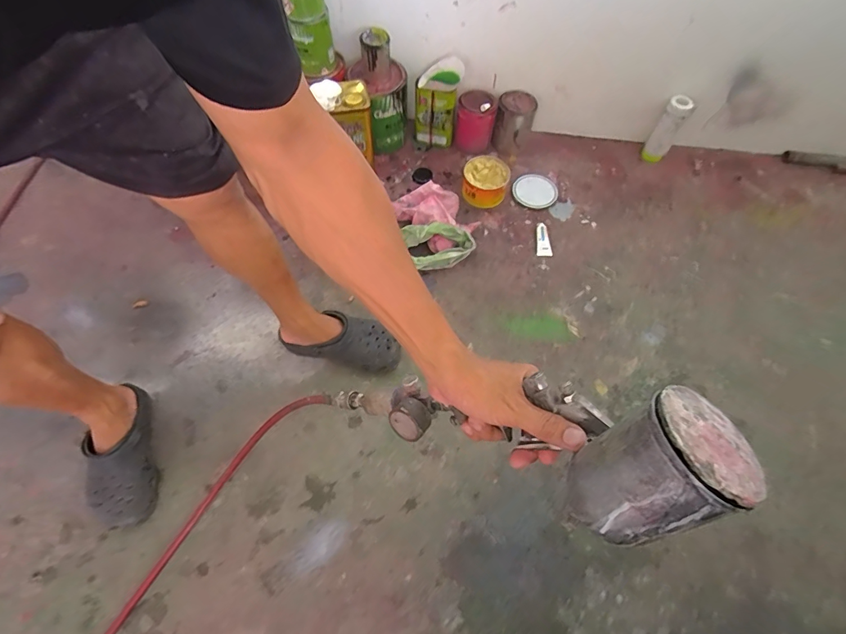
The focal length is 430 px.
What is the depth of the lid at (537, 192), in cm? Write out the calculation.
Endpoints: (511, 192), (558, 192)
True span ≈ 13.3 cm
Span in the image = 558 - 511 = 47 px
Depth = focal length × true span / span in the image = 430 × 13.3 / 47 = 121.7 cm
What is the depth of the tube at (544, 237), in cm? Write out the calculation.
Endpoints: (543, 223), (544, 257)
True span ≈ 8.9 cm
Span in the image = √((544 - 543)² + (257 - 223)²) = 34 px
Depth = focal length × true span / span in the image = 430 × 8.9 / 34 = 112.6 cm
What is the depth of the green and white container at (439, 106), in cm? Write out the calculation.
Endpoints: (447, 55), (430, 146)
True span ≈ 26.1 cm
Span in the image = √((447 - 430)² + (146 - 55)²) = 93 px
Depth = focal length × true span / span in the image = 430 × 26.1 / 93 = 120.7 cm
